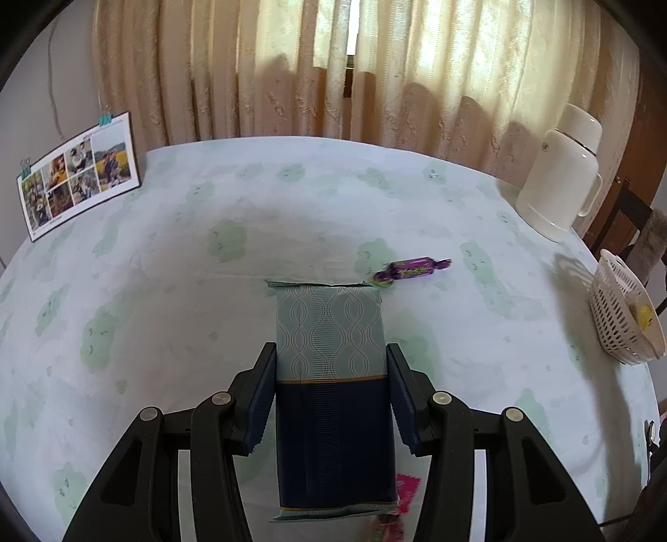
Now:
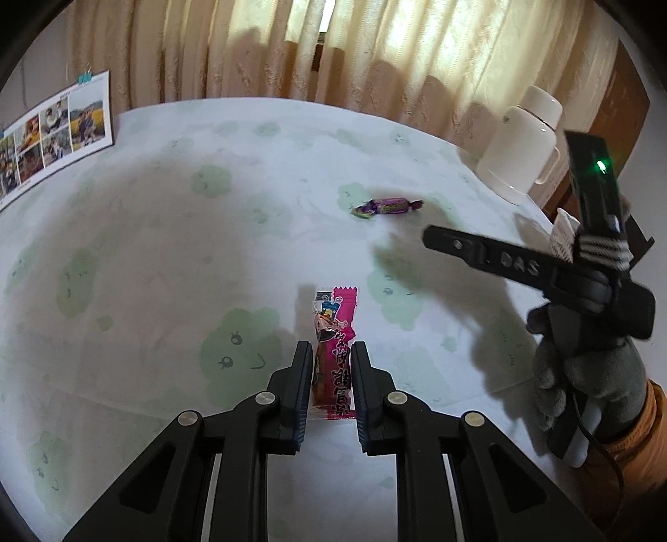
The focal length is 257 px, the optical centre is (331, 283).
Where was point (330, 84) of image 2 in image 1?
[365, 111]
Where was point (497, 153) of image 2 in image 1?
[537, 186]
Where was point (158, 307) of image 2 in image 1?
[166, 381]
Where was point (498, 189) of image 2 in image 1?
[539, 226]
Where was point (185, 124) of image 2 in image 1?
[210, 165]
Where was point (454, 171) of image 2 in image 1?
[492, 209]
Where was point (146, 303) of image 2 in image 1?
[157, 375]
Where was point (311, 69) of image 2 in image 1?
[343, 96]
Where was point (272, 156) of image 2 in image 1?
[291, 208]
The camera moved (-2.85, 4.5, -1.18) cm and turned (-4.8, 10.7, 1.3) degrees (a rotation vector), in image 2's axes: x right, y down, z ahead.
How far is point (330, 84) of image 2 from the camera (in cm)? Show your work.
In image 1: (365, 111)
Lens distortion: too large to triangulate
Depth by eye ≈ 69.0 cm
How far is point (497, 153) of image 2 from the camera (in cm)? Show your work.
In image 1: (537, 186)
Lens distortion: too large to triangulate
Depth by eye ≈ 36.5 cm
